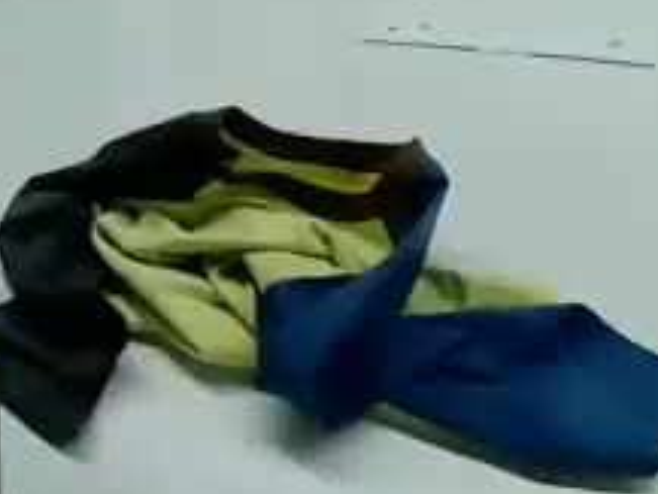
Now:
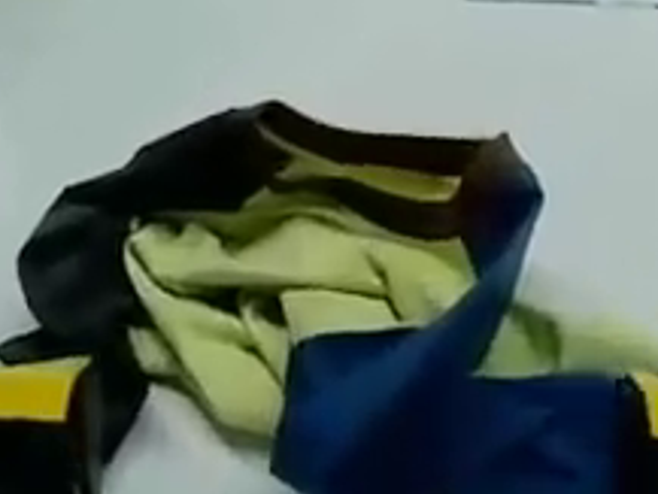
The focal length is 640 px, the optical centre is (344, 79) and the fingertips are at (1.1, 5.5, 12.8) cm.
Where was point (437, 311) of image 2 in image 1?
[366, 268]
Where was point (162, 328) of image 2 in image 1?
[137, 290]
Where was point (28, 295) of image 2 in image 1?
[8, 267]
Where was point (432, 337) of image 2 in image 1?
[374, 277]
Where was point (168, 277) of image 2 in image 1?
[139, 248]
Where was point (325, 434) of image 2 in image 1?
[298, 352]
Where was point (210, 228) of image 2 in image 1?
[166, 214]
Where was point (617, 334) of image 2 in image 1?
[511, 284]
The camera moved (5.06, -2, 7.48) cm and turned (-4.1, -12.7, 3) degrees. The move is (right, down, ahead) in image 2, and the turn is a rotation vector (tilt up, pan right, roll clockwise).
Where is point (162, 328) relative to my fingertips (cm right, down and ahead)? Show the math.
Match in image 1: (137, 290)
Lens distortion: large, but it mostly cancels out here
Without the rotation = (137, 290) rotated by (4.1, 12.7, -3) degrees = (297, 239)
Disparity in x = 297 − 162 = 135 px
Pixels from centre = 297 − 344 = -47 px
Depth = (focal length × move right − pixels from centre × move ahead) / disparity = (640 × 5.06 − (-47) × 7.48) / 135 = (3238.4 − (-351.56)) / 135 = 3589.96 / 135 = 26.6 cm
Right of the camera ≈ -8.2 cm
Down from the camera ≈ 11.3 cm
From the fingertips = (right, down, depth) − fingertips = (-8.2, 11.3, 26.6) − (1.1, 5.5, 12.8) = (-9.3, 5.8, 13.8) cm
If I closed now, would that point be between the fingertips? no
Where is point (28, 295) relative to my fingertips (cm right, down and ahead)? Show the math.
Match in image 1: (8, 267)
Lens distortion: large, but it mostly cancels out here
Without the rotation = (8, 267) rotated by (4.1, 12.7, -3) degrees = (185, 217)
Disparity in x = 185 − 28 = 157 px
Pixels from centre = 185 − 344 = -159 px
Depth = (focal length × move right − pixels from centre × move ahead) / disparity = (640 × 5.06 − (-159) × 7.48) / 157 = (3238.4 − (-1189.32)) / 157 = 4427.72 / 157 = 28.2 cm
Right of the camera ≈ -15.9 cm
Down from the camera ≈ 10.9 cm
From the fingertips = (right, down, depth) − fingertips = (-15.9, 10.9, 28.2) − (1.1, 5.5, 12.8) = (-17.0, 5.4, 15.4) cm
If I closed now, would that point be between the fingertips? no
